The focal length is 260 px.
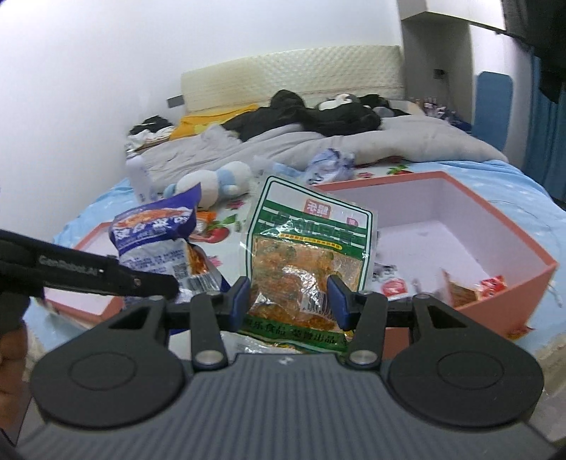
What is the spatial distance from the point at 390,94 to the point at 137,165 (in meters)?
1.942

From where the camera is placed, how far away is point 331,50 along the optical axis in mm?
1727

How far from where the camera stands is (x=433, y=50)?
160.1 centimetres

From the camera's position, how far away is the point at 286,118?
104.0 cm

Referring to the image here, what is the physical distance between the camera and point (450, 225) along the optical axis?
0.481 metres

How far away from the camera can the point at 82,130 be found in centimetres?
132.9

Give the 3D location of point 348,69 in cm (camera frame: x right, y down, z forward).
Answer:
(47.9, -117.7, 178.0)

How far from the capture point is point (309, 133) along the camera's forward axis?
3.160 feet

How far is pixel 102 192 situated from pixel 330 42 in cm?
209.1

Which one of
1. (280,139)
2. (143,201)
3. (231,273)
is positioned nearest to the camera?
(231,273)

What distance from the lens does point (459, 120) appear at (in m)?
1.630

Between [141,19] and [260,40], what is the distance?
1.218 m

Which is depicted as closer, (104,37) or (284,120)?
(284,120)

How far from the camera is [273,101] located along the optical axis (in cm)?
130.3

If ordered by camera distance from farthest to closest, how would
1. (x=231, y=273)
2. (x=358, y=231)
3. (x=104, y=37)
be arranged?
(x=104, y=37) → (x=231, y=273) → (x=358, y=231)

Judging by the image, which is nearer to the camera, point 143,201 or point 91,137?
point 143,201

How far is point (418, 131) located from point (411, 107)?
869 millimetres

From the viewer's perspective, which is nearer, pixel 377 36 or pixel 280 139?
pixel 280 139

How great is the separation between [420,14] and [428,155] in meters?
1.354

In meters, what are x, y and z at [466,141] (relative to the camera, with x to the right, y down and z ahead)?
(0.676, -0.297, 0.791)

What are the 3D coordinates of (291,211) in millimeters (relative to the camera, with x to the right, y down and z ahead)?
(3, -6, 191)

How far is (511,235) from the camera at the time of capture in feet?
0.939
